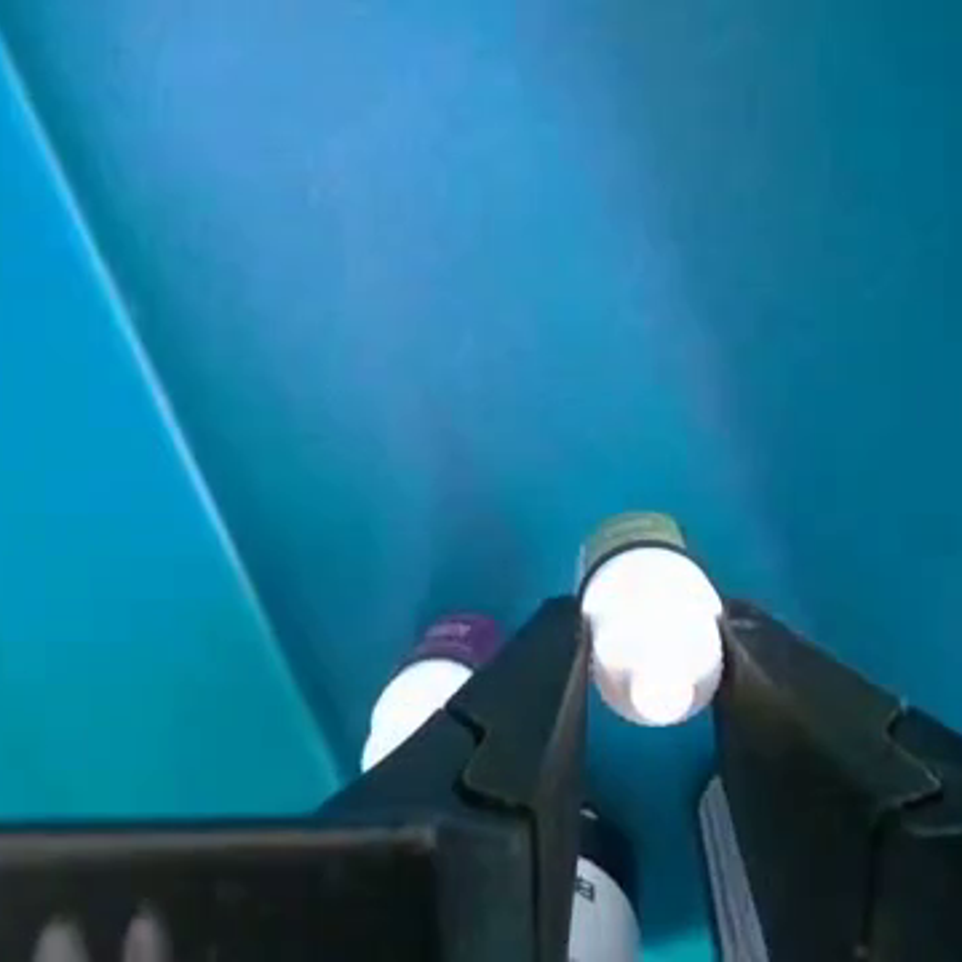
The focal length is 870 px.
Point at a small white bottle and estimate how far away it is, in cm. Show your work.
Position in the image: (650, 599)
Edges: (593, 628), (722, 606)
Apparent span = sqrt((722 - 593)**2 + (628 - 606)**2) = 131 px
Physical span ~ 1.5 cm
Depth = focal length * physical span / apparent span = 870 * 1.5 / 131 = 10.0 cm
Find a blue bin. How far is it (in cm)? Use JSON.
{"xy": [241, 303], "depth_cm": 14.7}
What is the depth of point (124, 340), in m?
0.148
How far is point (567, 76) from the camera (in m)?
0.140
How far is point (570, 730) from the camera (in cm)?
7.9
